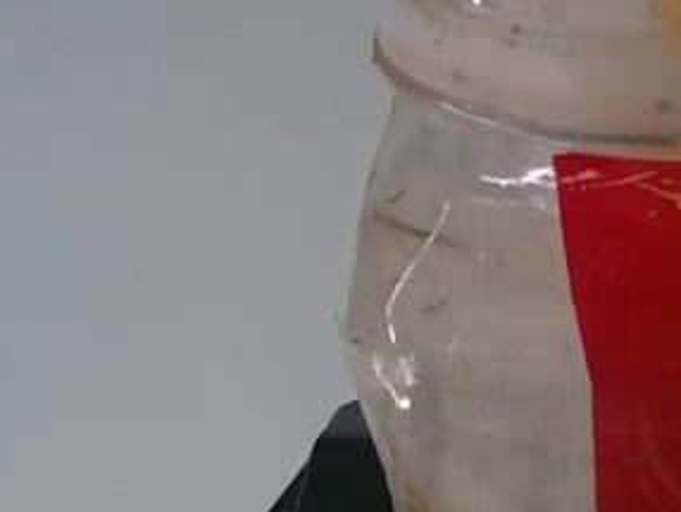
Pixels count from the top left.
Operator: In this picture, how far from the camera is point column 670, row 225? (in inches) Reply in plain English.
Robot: Point column 670, row 225 appears at a camera distance of 2.4 in.
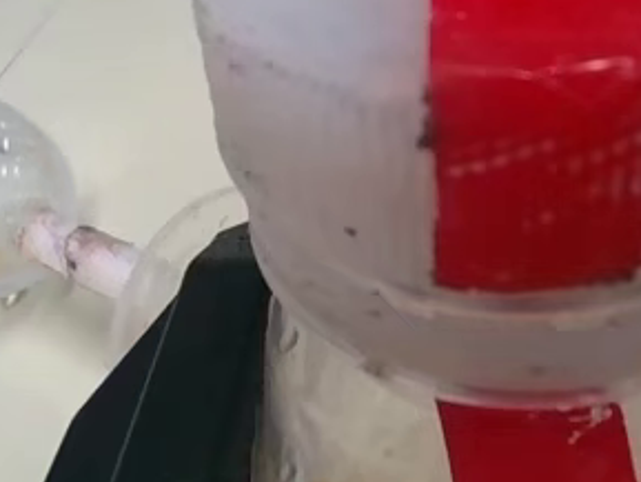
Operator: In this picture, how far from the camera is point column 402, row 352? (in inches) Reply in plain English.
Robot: Point column 402, row 352 appears at a camera distance of 2.4 in.
